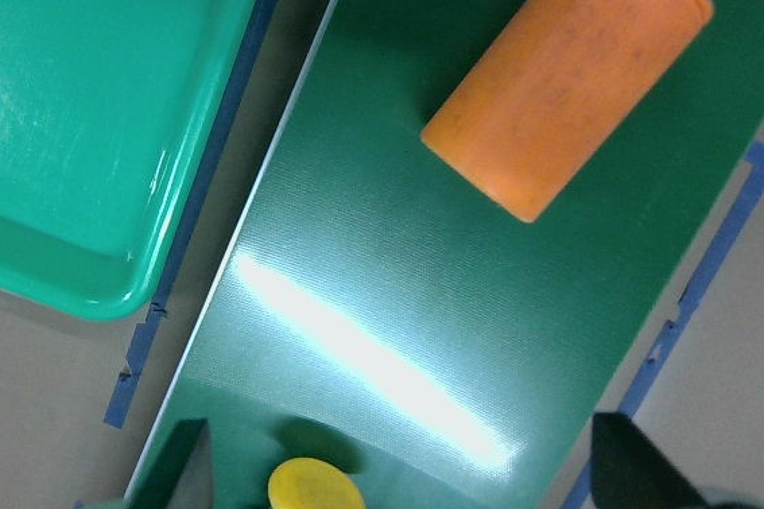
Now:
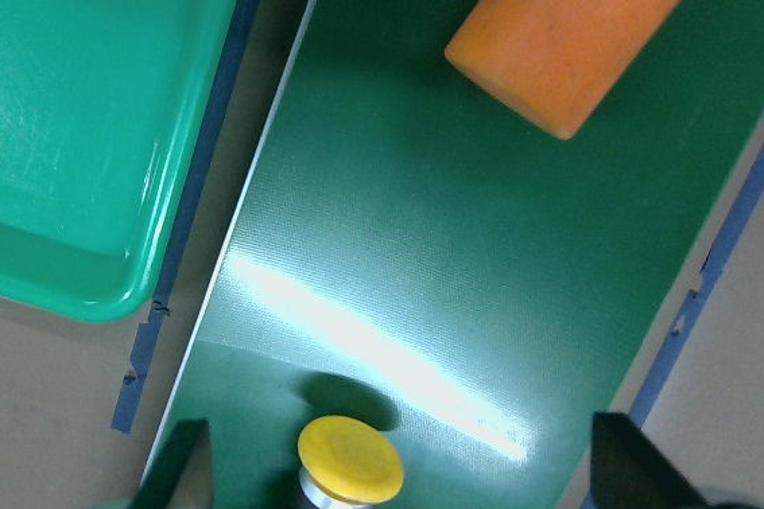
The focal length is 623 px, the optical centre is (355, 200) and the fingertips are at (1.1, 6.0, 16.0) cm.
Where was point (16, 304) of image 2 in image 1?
[19, 299]
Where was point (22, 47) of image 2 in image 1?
[38, 52]
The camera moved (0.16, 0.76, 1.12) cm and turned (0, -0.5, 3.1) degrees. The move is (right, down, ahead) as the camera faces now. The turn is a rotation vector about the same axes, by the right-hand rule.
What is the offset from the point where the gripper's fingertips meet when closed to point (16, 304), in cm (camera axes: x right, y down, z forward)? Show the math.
In image 1: (19, 299)
Lens distortion: small
With the camera's turn undone = (19, 299) rotated by (0, 0.5, -3.1) degrees = (32, 316)
Parallax in x = 32 - 16 = 16 px
Pixels from centre = 32 - 355 = -323 px
Depth = (focal length * move right - pixels from centre * move ahead) / parallax = (623 * 0.16 - (-323) * 1.12) / 16 = (99.68 - (-361.76)) / 16 = 461.44 / 16 = 28.8 cm
Right of the camera = (x - centre x) * depth / focal length = (16 - 355) * 28.8 / 623 = -15.7 cm
Down from the camera = (y - centre y) * depth / focal length = (304 - 200) * 28.8 / 623 = 4.8 cm
Offset = (right, down, depth) - fingertips = (-15.7, 4.8, 28.8) - (1.1, 6.0, 16.0) = (-16.8, -1.2, 12.8) cm
If I closed now, would that point be between the fingertips? no
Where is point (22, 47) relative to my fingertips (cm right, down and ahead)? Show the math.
In image 1: (38, 52)
Lens distortion: small
With the camera's turn undone = (38, 52) rotated by (0, 0.5, -3.1) degrees = (37, 70)
Parallax in y = 70 - 47 = 23 px
Pixels from centre = 70 - 200 = -130 px
Depth = (focal length * move down - pixels from centre * move ahead) / parallax = (623 * 0.76 - (-130) * 1.12) / 23 = (473.48 - (-145.6)) / 23 = 619.08 / 23 = 26.9 cm
Right of the camera = (x - centre x) * depth / focal length = (22 - 355) * 26.9 / 623 = -14.4 cm
Down from the camera = (y - centre y) * depth / focal length = (47 - 200) * 26.9 / 623 = -6.6 cm
Offset = (right, down, depth) - fingertips = (-14.4, -6.6, 26.9) - (1.1, 6.0, 16.0) = (-15.5, -12.6, 10.9) cm
If I closed now, would that point be between the fingertips? no
